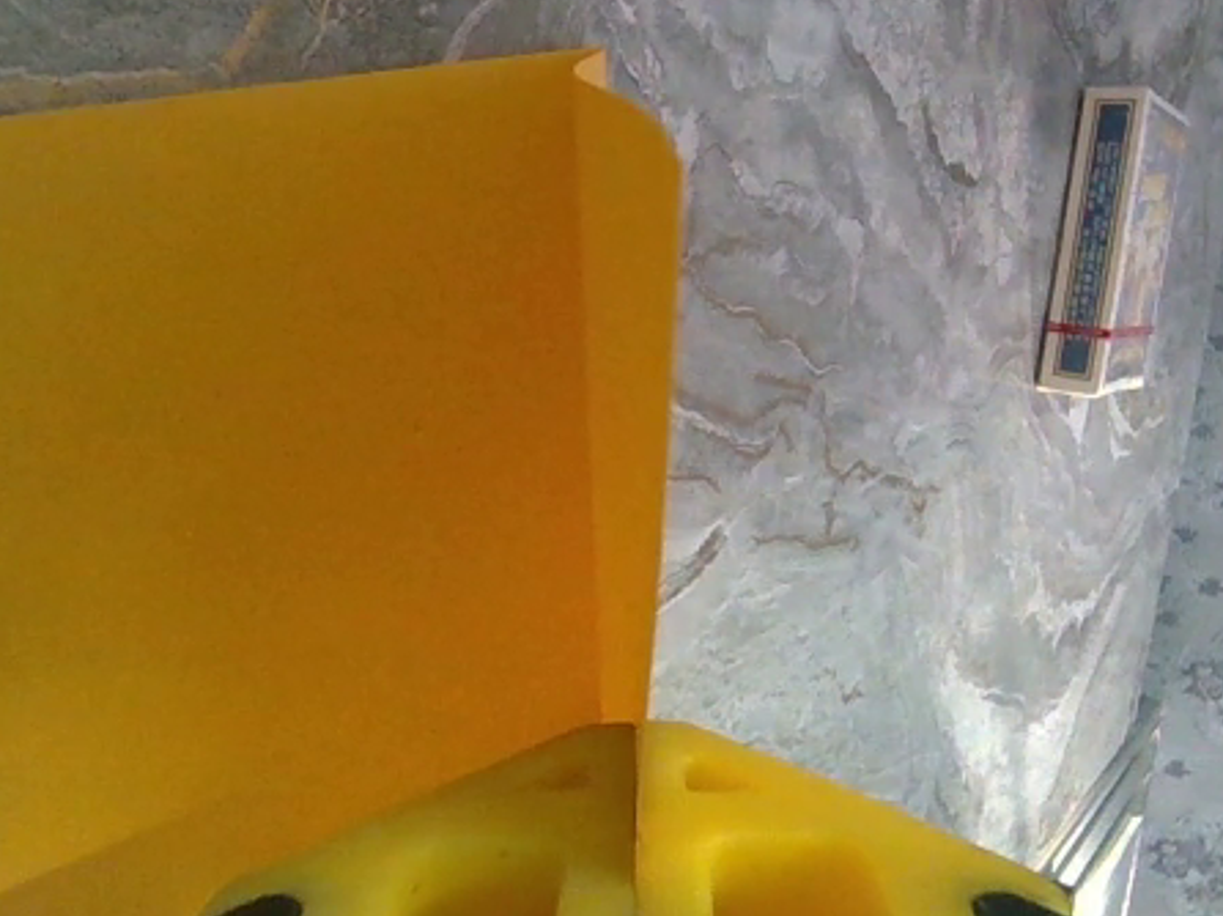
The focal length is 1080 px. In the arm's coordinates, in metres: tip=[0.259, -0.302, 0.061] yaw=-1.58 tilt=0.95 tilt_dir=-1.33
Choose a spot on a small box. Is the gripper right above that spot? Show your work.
Small box: pixel (1128, 160)
Where the gripper would land: (314, 643)
Offset right in the image ~ 0.270 m
Offset up in the image ~ 0.043 m
Image right, in the arm's axes = (cos(yaw), sin(yaw)) = (cos(-1.58), sin(-1.58)) = (-0.009, -1.000)
Image up, in the arm's axes = (-sin(yaw), cos(yaw)) = (1.000, -0.009)
Move = offset right * image right + offset up * image up = 0.270 * (-0.009, -1.000) + 0.043 * (1.000, -0.009) = (0.041, -0.270) m
Target = tip + move = (0.259, -0.302) + (0.041, -0.270) = (0.300, -0.572) m
Length of the move = sqrt(0.041**2 + (-0.270)**2) = 0.273 m
Lined up (within 0.02 m)? 0.273 >= 0.02, so no
